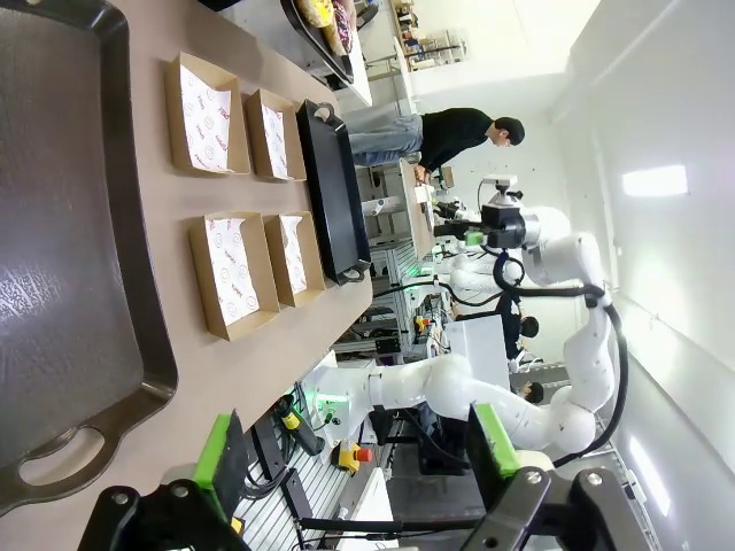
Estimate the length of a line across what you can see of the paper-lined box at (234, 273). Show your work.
Real size ≈ 15.5 cm
Edges: (223, 213), (246, 333)
Size in pixels = √((246 − 223)² + (333 − 213)²) = 122 px
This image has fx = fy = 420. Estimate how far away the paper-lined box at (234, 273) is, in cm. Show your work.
Distance from the camera = focal length × real size / size in pixels = 420 × 15.5 / 122 = 53.4 cm
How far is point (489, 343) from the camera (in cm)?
273.9
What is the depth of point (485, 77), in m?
3.89
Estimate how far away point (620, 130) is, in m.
2.85
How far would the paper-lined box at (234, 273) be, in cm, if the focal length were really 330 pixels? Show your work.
Distance from the camera = focal length × real size / size in pixels = 330 × 15.5 / 122 = 41.9 cm
